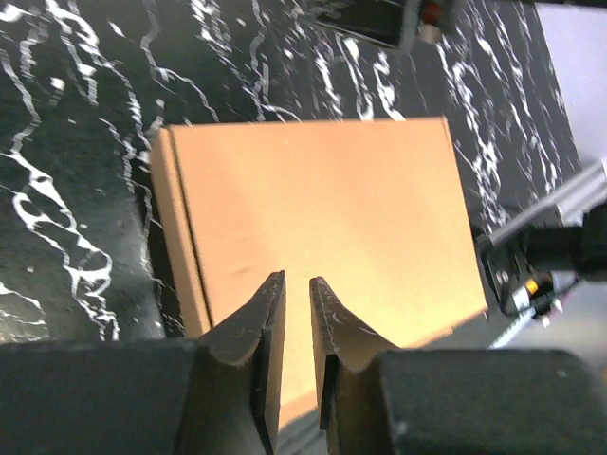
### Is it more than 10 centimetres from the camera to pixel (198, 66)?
Yes

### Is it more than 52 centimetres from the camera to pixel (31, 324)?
No

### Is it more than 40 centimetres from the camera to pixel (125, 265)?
No

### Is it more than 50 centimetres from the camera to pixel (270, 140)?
No

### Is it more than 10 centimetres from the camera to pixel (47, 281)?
Yes

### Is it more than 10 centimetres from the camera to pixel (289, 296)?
Yes

